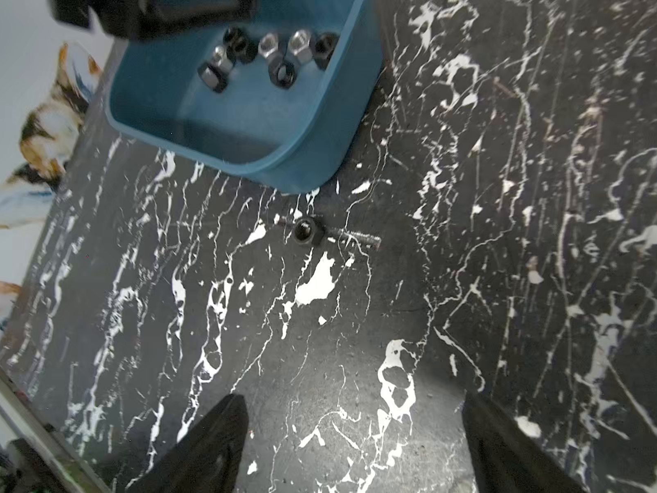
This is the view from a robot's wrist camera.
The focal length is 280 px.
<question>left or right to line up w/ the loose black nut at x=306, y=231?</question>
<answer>left</answer>
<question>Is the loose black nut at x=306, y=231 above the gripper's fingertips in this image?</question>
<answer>yes</answer>
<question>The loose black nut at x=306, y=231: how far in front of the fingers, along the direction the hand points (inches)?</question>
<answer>5.4</answer>
